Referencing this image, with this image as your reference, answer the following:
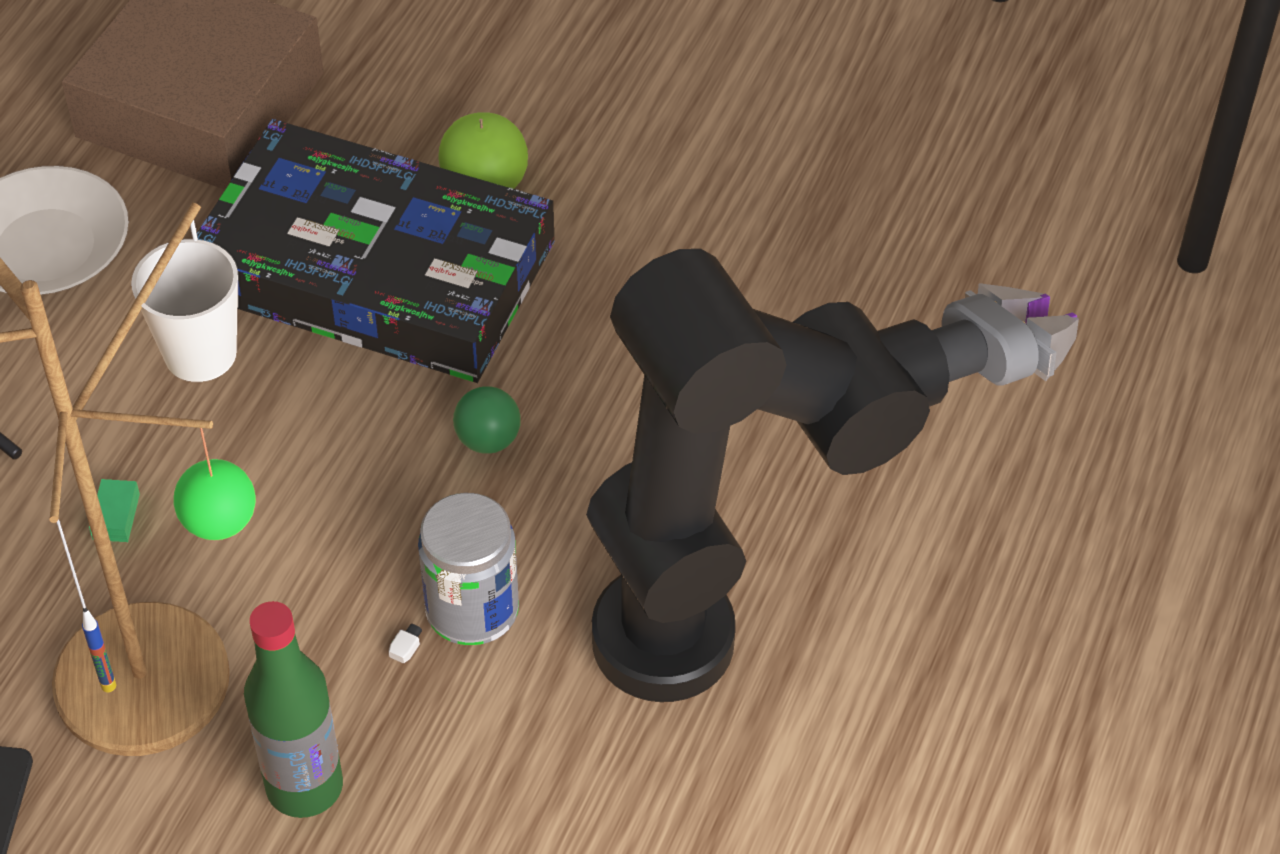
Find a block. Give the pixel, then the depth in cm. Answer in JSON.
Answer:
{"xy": [118, 507], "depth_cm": 207.0}

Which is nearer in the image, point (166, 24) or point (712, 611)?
point (712, 611)

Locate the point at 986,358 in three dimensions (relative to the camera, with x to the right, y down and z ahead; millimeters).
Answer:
(260, -51, 1882)

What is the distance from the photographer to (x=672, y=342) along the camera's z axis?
1.683 m

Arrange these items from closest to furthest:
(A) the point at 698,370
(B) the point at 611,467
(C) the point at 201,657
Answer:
(A) the point at 698,370 < (C) the point at 201,657 < (B) the point at 611,467

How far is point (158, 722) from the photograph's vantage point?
1951 millimetres

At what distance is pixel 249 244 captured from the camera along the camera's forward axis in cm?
219.5

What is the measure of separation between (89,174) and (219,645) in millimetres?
527

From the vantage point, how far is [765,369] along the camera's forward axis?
5.590 ft

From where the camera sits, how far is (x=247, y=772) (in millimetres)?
1940

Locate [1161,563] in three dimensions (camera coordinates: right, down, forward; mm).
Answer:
(429, 112, 2064)

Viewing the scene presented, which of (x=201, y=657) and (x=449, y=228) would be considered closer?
(x=201, y=657)

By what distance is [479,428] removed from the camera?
208.8cm

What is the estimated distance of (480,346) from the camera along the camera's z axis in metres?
2.149

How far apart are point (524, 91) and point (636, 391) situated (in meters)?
0.379

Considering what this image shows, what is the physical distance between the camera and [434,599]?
6.467ft

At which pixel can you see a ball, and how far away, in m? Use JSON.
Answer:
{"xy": [214, 499], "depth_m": 1.732}

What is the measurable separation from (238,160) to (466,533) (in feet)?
1.760

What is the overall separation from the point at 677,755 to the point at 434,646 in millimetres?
218
